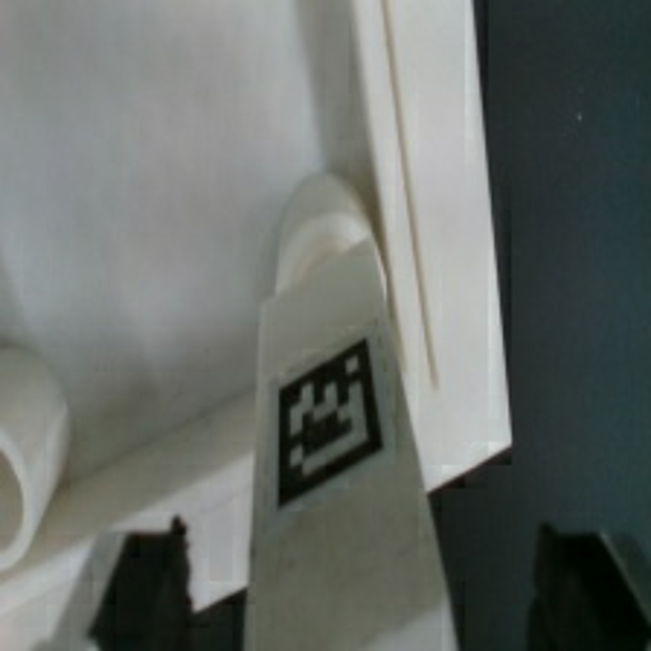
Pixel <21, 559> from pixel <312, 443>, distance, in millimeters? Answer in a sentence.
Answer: The actual distance between pixel <21, 559> and pixel <312, 443> is close to 126 millimeters.
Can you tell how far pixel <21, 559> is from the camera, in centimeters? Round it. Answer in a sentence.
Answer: Pixel <21, 559> appears at a camera distance of 16 centimeters.
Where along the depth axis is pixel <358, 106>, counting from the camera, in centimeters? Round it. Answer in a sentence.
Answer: From the lens, pixel <358, 106> is about 15 centimeters away.
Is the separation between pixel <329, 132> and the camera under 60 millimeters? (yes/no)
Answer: no
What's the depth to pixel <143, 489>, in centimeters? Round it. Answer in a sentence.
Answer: From where the picture was taken, pixel <143, 489> is about 16 centimeters away.
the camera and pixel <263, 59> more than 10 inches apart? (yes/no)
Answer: no
